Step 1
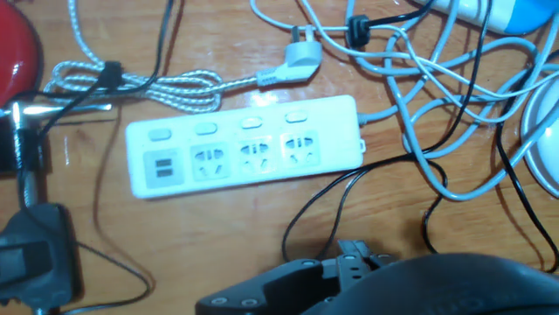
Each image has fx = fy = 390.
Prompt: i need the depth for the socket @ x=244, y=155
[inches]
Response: 14.3 in

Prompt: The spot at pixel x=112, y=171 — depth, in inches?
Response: 15.3 in

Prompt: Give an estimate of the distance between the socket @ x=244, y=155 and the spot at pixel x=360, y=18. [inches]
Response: 6.4 in

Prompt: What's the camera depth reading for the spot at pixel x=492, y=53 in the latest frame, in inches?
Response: 16.0 in

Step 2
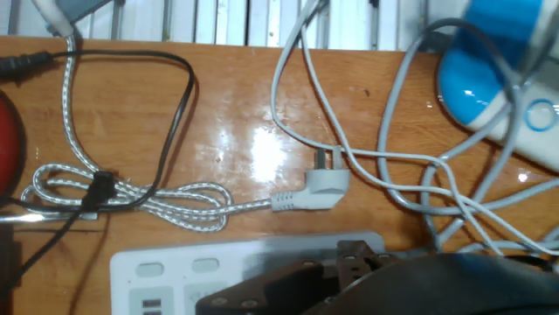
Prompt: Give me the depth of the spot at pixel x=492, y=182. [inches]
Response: 13.0 in

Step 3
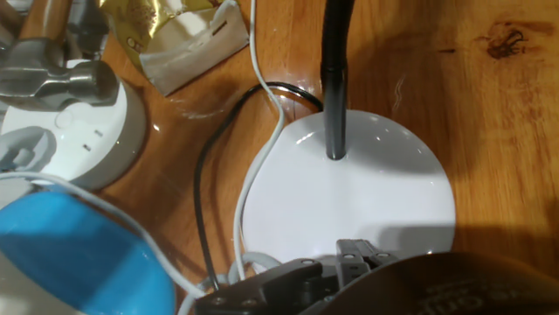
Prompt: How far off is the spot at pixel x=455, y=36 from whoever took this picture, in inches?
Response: 12.7 in

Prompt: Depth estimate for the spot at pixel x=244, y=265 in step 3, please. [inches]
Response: 9.7 in

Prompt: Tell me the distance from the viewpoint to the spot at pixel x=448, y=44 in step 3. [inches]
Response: 12.6 in

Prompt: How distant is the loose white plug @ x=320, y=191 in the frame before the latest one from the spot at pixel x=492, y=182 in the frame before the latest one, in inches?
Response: 5.7 in

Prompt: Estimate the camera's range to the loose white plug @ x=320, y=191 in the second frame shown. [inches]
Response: 12.4 in

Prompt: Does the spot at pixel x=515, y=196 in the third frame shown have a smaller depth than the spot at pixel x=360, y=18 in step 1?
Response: yes

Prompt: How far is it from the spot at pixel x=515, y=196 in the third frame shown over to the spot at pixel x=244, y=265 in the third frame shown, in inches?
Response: 7.4 in

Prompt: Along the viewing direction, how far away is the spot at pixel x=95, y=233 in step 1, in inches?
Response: 15.2 in

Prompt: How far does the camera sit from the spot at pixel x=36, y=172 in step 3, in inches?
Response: 11.0 in

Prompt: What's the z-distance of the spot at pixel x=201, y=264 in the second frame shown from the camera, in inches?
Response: 12.1 in

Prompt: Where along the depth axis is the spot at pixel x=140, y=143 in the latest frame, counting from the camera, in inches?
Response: 12.1 in

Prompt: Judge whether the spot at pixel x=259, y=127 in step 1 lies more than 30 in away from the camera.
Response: no

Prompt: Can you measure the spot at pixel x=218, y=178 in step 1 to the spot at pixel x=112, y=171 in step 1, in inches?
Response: 4.4 in

